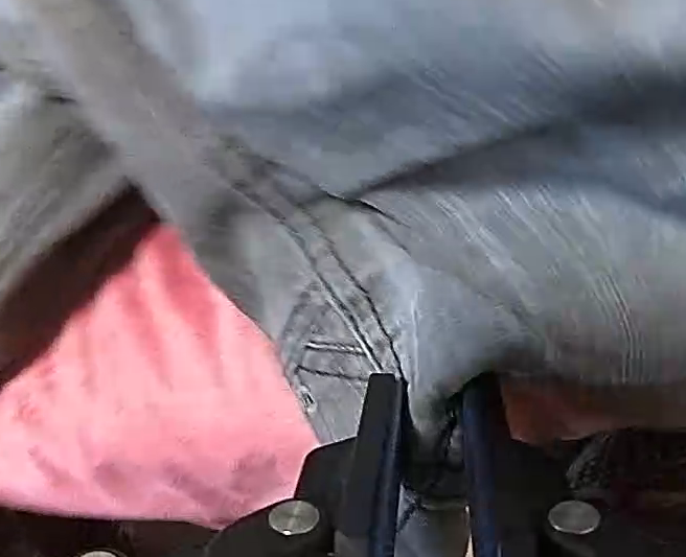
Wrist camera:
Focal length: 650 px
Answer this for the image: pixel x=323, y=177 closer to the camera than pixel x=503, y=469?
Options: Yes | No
No
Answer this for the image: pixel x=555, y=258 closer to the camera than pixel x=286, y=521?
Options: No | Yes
No
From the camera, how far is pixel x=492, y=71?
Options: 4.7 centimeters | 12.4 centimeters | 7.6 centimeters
12.4 centimeters
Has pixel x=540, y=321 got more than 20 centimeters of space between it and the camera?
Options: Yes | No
No
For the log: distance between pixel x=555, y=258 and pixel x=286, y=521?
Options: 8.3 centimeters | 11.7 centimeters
8.3 centimeters
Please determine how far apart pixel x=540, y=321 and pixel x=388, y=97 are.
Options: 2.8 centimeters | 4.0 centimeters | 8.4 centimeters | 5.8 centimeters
5.8 centimeters
